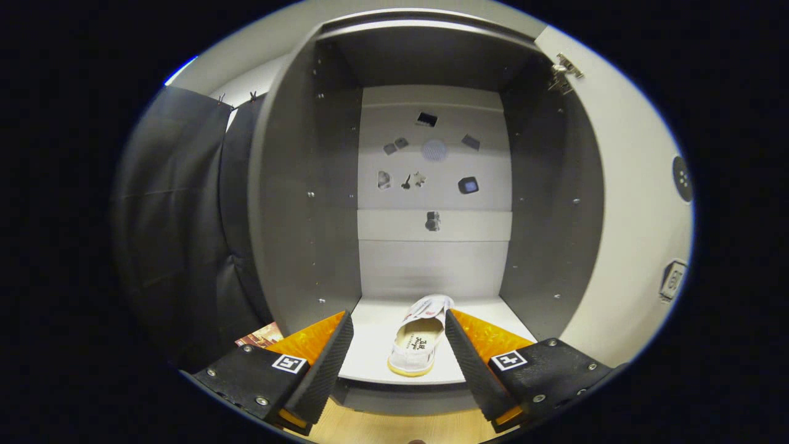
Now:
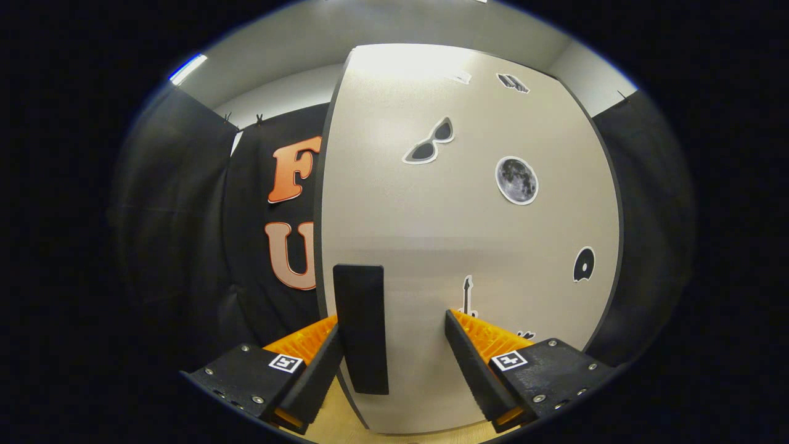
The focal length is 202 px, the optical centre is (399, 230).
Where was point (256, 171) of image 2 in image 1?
[249, 142]
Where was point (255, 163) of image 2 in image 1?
[249, 136]
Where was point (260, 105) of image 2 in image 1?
[253, 84]
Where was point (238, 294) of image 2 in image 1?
[235, 265]
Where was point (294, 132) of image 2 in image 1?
hidden
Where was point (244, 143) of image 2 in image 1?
[238, 119]
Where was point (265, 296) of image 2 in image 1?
hidden
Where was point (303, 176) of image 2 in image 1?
hidden
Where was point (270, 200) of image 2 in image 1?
hidden
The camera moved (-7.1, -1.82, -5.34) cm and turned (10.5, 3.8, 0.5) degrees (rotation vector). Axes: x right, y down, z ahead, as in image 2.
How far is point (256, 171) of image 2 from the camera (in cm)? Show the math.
Same point in image 1: (249, 142)
Lens distortion: too large to triangulate
Estimated depth ≈ 75.2 cm
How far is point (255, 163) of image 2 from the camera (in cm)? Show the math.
Same point in image 1: (249, 136)
Lens distortion: too large to triangulate
Estimated depth ≈ 75.4 cm
